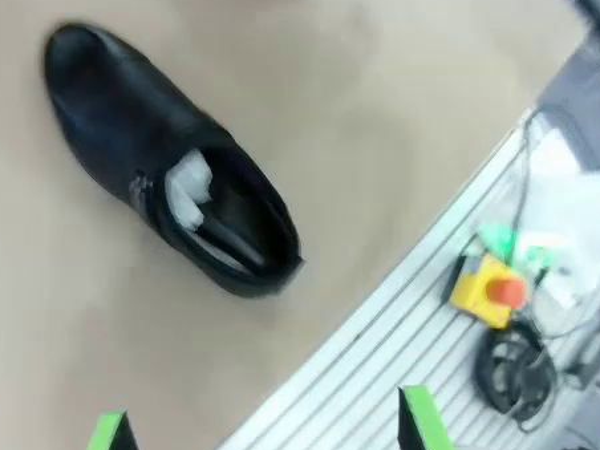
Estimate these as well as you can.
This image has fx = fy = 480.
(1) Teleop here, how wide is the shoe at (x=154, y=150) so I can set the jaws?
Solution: I'd put it at 8.2 centimeters.
